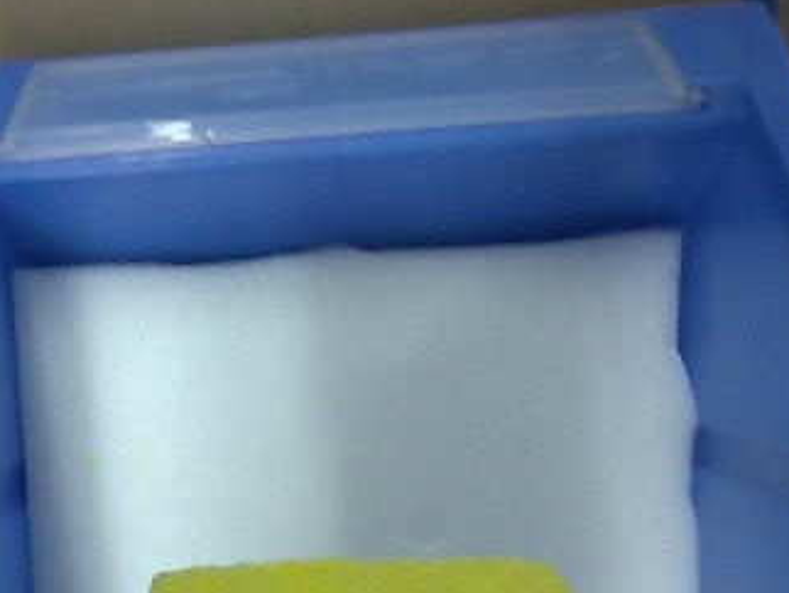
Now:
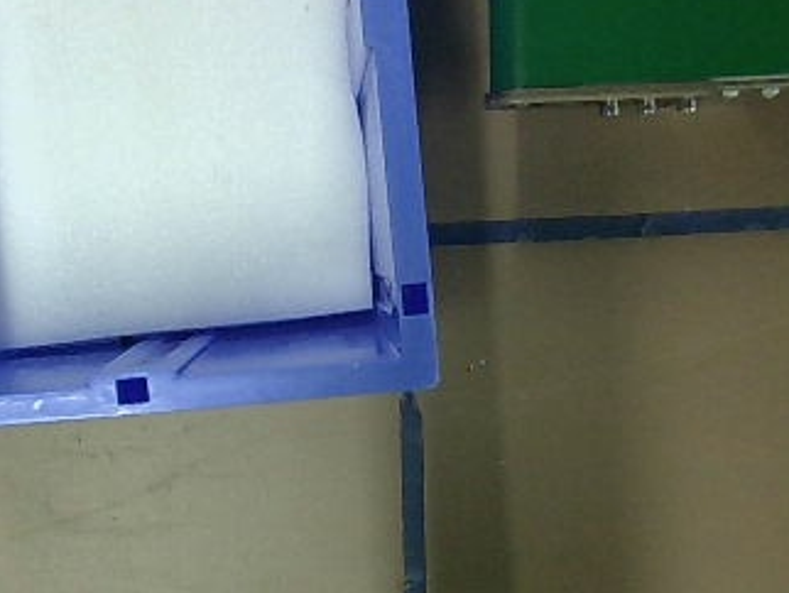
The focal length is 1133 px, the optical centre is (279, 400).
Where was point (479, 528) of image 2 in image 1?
out of view
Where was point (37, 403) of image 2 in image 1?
out of view
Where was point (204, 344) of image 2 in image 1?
out of view
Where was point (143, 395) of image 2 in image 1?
out of view
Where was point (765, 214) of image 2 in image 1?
out of view
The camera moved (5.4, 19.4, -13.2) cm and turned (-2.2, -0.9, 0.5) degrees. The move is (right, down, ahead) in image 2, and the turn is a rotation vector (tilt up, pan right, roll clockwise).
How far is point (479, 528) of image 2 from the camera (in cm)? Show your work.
Match in image 1: out of view, so can't triangulate
Estimated depth ≈ 51.9 cm
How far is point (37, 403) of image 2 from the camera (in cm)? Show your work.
Match in image 1: out of view, so can't triangulate
Estimated depth ≈ 37.2 cm
